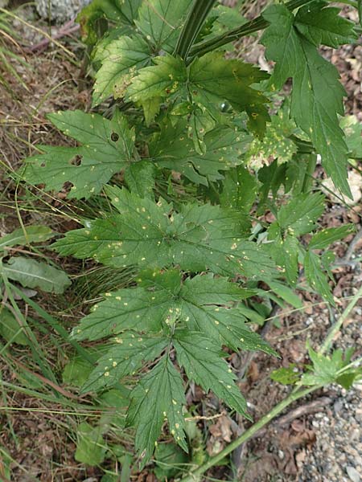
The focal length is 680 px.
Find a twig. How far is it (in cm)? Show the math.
Position in the image: (285, 421)
Edges: (232, 455), (329, 397)
Span in the image = √((329 - 232)² + (455 - 397)²) = 113 px
True span ≈ 14.7 cm
Depth = focal length · true span / span in the image = 680 · 14.7 / 113 = 88.5 cm
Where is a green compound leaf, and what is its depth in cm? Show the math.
Position in the image: (169, 238)
Edges: (53, 244), (264, 249)
Span in the image = √((264 - 53)² + (249 - 244)²) = 211 px
True span ≈ 20.0 cm
Depth = focal length · true span / span in the image = 680 · 20.0 / 211 = 64.5 cm
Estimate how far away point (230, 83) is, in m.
0.611
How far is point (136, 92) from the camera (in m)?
0.609
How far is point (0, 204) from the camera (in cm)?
77.4
